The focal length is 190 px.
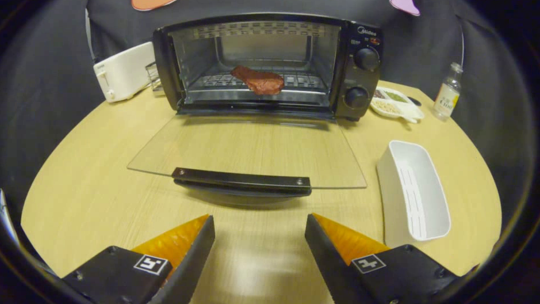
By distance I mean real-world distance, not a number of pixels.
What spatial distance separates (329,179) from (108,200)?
0.993ft

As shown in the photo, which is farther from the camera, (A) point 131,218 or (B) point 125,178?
(B) point 125,178

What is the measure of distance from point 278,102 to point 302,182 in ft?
0.573

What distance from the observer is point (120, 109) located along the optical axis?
37.0cm

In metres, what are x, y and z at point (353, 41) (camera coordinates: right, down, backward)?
(0.117, -0.171, -0.189)

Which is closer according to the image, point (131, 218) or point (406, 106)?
point (131, 218)

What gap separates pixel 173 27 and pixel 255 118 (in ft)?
0.756

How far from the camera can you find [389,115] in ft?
1.066

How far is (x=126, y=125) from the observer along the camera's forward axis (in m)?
0.312

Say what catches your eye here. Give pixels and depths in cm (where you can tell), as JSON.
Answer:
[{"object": "small divided dish", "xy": [397, 103], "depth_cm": 34.7}, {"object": "small glass bottle", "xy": [448, 91]}, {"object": "round wooden table", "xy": [106, 189], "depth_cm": 18.7}, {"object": "white toaster", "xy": [123, 71], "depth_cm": 33.8}, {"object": "black toaster oven", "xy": [267, 65], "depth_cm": 42.7}, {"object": "dark handle", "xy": [241, 182], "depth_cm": 16.8}]

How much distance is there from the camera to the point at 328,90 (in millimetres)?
281

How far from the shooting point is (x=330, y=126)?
308 mm

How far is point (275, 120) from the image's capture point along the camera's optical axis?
32.0 centimetres

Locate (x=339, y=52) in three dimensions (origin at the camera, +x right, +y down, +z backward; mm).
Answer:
(102, -161, -214)

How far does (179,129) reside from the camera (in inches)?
11.75

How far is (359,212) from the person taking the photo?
181mm

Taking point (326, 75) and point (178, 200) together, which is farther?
point (326, 75)

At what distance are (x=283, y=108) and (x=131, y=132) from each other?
0.985 feet
